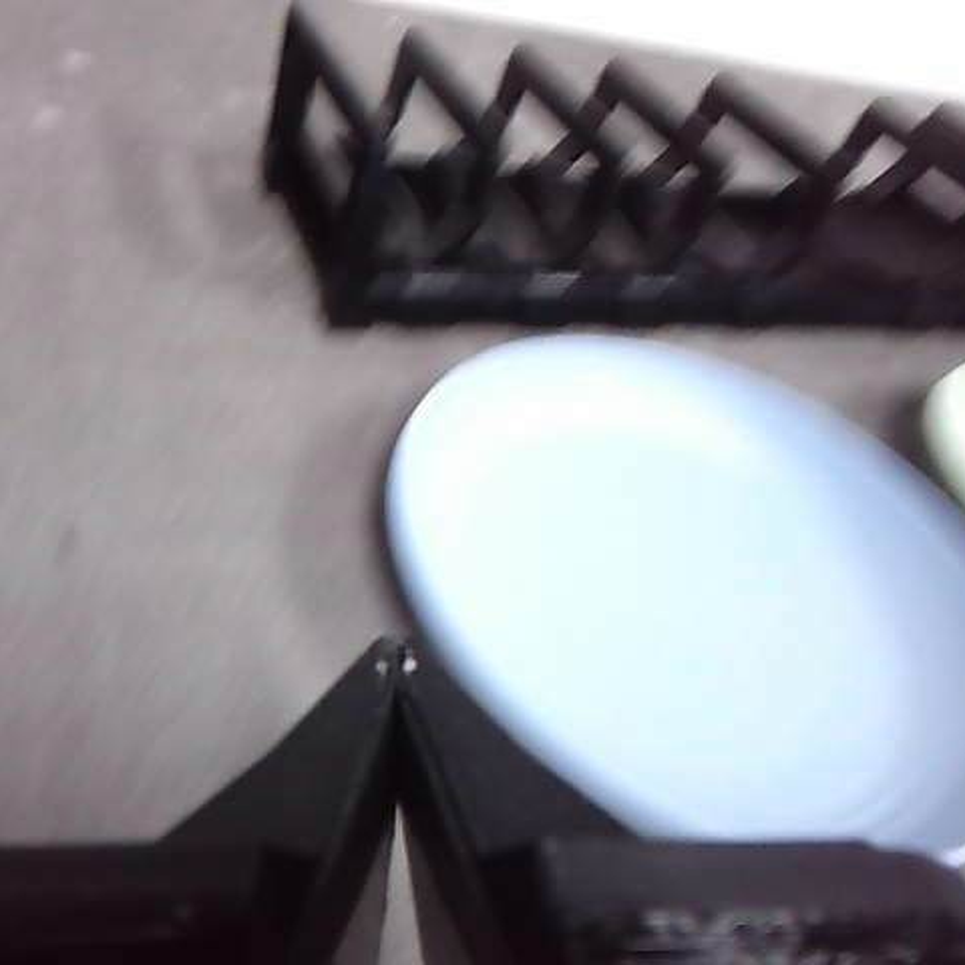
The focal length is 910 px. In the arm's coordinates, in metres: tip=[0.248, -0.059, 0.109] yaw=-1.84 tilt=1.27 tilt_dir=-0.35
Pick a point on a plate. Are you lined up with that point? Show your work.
Plate: pixel (694, 588)
Where the gripper would land if lowered vertically: (293, 947)
Gap right in the picture ≈ 0.118 m
Gap up in the picture ≈ 0.122 m
Picture right, in the arm's axes = (cos(yaw), sin(yaw)) = (cos(-1.84), sin(-1.84)) = (-0.266, -0.964)
Picture up, in the arm's axes = (-sin(yaw), cos(yaw)) = (0.964, -0.266)
Move = gap right × picture right + gap up × picture up = 0.118 × (-0.266, -0.964) + 0.122 × (0.964, -0.266) = (0.086, -0.146) m
Target = tip + move = (0.248, -0.059) + (0.086, -0.146) = (0.334, -0.205) m
Length of the move = √(0.086² + (-0.146)²) = 0.169 m
Lined up (within 0.02 m)? 0.169 ≥ 0.02, so no
